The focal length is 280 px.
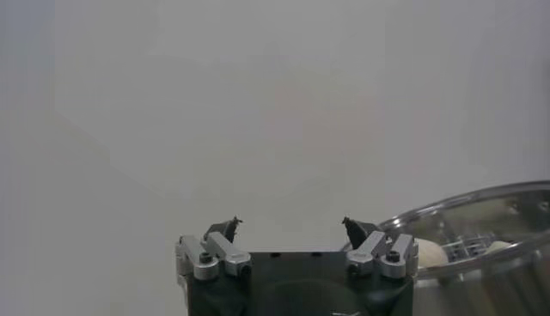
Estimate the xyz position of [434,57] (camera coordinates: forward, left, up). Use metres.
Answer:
(0.676, -0.381, 0.246)

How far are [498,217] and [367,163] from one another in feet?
0.897

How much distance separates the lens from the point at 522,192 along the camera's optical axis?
0.383 m

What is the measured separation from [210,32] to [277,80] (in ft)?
0.566

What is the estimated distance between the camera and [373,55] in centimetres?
65.2

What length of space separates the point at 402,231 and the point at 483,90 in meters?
0.471

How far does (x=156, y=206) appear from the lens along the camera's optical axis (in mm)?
584

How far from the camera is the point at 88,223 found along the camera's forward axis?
0.568 meters

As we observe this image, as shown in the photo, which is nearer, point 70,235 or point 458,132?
point 70,235

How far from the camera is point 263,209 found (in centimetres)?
61.7

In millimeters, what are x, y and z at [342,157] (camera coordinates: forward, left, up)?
(643, -150, 4)

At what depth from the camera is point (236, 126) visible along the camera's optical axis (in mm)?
607

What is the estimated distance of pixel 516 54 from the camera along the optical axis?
71.0 cm

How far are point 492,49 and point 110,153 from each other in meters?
0.927

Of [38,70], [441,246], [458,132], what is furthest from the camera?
[458,132]

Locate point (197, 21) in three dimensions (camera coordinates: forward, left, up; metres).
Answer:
(0.595, 0.168, 0.290)

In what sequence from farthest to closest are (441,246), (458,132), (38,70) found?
(458,132) > (38,70) > (441,246)

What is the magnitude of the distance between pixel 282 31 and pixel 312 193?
365 mm

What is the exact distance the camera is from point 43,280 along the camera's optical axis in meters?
0.561

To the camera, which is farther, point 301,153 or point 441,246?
point 301,153

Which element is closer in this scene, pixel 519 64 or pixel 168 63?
pixel 168 63

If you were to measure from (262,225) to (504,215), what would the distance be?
425 millimetres

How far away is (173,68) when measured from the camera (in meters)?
0.588
